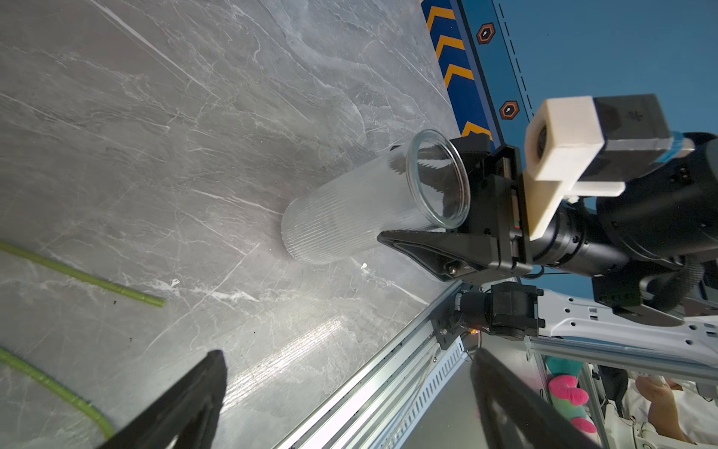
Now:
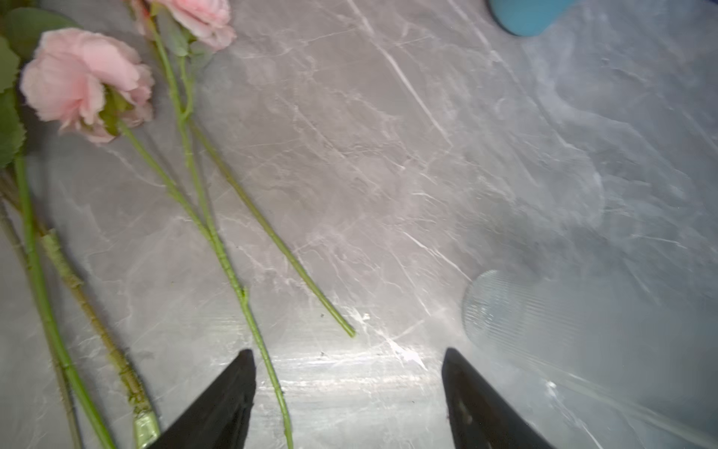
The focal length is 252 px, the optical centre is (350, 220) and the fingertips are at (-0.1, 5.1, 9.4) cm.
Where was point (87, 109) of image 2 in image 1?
out of view
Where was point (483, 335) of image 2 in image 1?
[302, 252]
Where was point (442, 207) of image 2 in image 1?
[227, 156]
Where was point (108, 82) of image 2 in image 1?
out of view
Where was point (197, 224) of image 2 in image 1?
out of view
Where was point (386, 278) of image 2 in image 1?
[186, 238]
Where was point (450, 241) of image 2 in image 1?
[245, 185]
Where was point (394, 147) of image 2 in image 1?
[148, 108]
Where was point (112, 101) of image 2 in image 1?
out of view
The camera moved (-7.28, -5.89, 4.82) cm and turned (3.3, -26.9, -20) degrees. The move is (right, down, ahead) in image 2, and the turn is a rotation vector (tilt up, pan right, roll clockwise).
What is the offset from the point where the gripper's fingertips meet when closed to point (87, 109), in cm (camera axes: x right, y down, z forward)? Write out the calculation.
Same point in image 1: out of view, so can't triangulate
Depth ≈ 18.2 cm
Right of the camera ≈ -19.0 cm
Down from the camera ≈ -7.5 cm
From the fingertips = (right, down, depth) - fingertips = (-19.0, -7.5, 18.2) - (-0.1, 5.1, 9.4) = (-18.9, -12.6, 8.8) cm
Between the fingers? no
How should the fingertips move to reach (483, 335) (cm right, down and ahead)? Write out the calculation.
Same point in image 1: (302, 252)
Lens distortion: small
Without the rotation = (302, 252) rotated by (-3.3, 26.9, 20) degrees = (409, 270)
Shift in x = 409 - 483 = -74 px
Pixels from centre = 409 - 350 = 59 px
Depth = (focal length × move right - pixels from centre × move ahead) / shift = (252 × (-7.28) - 59 × 4.82) / (-74) = (-1834.56 - 284.38) / (-74) = -2118.94 / (-74) = 28.6 cm
Right of the camera ≈ 15.3 cm
Down from the camera ≈ 12.3 cm
From the fingertips = (right, down, depth) - fingertips = (15.3, 12.3, 28.6) - (-0.1, 5.1, 9.4) = (15.4, 7.2, 19.2) cm
Between the fingers? no
